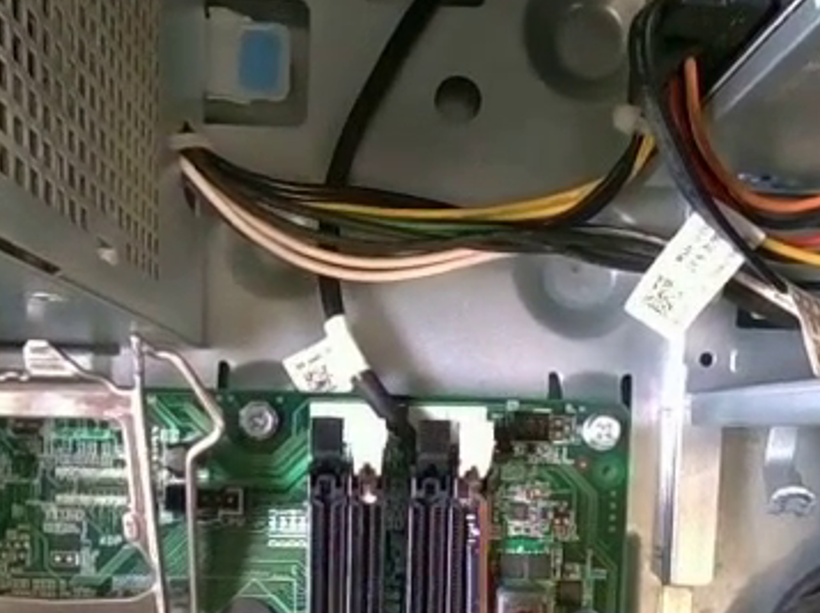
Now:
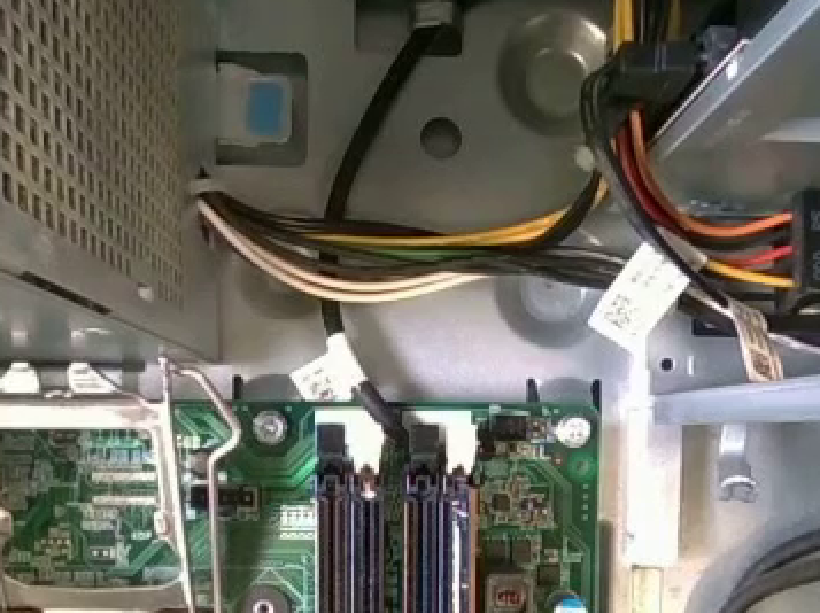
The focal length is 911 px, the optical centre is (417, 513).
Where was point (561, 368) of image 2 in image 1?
[587, 361]
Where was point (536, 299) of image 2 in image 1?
[560, 284]
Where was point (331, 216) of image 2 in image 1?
[333, 182]
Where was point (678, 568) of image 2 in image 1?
[711, 587]
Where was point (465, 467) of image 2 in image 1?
[479, 469]
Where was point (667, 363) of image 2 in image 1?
[706, 358]
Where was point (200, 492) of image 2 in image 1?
[178, 492]
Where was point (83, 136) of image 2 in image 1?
[21, 44]
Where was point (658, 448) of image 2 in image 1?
[693, 454]
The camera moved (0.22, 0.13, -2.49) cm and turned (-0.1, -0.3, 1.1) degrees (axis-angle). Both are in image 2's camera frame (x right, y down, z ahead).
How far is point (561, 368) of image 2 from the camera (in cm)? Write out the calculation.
In image 1: (587, 361)
Lens distortion: small
Corrected for the turn = (587, 361) rotated by (0.1, 0.3, -1.1) degrees = (589, 356)
Shift in x = 589 - 561 = 28 px
Pixels from centre = 589 - 417 = 172 px
Depth = (focal length · move right - pixels from centre · move ahead) / shift = (911 · 0.22 - 172 · (-2.49)) / 28 = (200.42 - (-428.28)) / 28 = 628.7 / 28 = 22.5 cm
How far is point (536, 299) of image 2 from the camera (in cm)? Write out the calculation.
In image 1: (560, 284)
Lens distortion: small
Corrected for the turn = (560, 284) rotated by (0.1, 0.3, -1.1) degrees = (561, 279)
Shift in x = 561 - 536 = 25 px
Pixels from centre = 561 - 417 = 144 px
Depth = (focal length · move right - pixels from centre · move ahead) / shift = (911 · 0.22 - 144 · (-2.49)) / 25 = (200.42 - (-358.56)) / 25 = 558.98 / 25 = 22.4 cm
